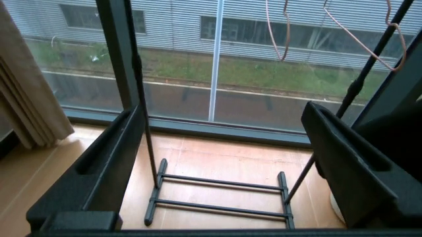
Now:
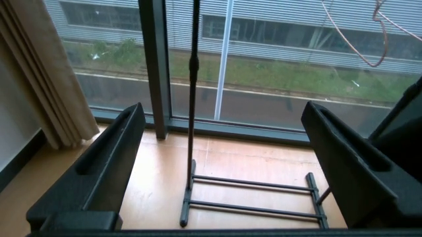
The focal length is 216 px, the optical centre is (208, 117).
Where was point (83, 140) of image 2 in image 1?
[57, 140]
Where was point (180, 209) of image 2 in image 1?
[145, 208]
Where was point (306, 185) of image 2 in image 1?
[277, 185]
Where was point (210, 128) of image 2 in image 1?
[187, 128]
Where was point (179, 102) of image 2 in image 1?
[152, 102]
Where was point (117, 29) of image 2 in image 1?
[85, 30]
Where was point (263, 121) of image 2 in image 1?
[238, 120]
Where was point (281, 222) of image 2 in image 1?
[248, 221]
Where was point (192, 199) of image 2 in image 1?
[159, 198]
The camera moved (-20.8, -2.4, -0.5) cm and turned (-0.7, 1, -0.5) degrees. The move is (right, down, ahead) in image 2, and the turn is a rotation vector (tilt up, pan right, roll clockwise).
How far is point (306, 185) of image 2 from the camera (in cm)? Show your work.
Same point in image 1: (277, 185)
Lens distortion: small
Without the rotation = (277, 185) rotated by (0.7, -1, 0.5) degrees = (272, 182)
Disparity in x = 272 − 306 = -34 px
Pixels from centre = 272 − 208 = 64 px
Depth = (focal length × move right − pixels from centre × move ahead) / disparity = (216 × (-20.8) − 64 × (-0.5)) / (-34) = (-4492.8 − (-32)) / (-34) = -4460.8 / (-34) = 131.2 cm
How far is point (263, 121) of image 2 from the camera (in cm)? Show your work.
Same point in image 1: (238, 120)
Lens distortion: small
Without the rotation = (238, 120) rotated by (0.7, -1, 0.5) degrees = (234, 118)
Disparity in x = 234 − 263 = -29 px
Pixels from centre = 234 − 208 = 26 px
Depth = (focal length × move right − pixels from centre × move ahead) / disparity = (216 × (-20.8) − 26 × (-0.5)) / (-29) = (-4492.8 − (-13)) / (-29) = -4479.8 / (-29) = 154.5 cm
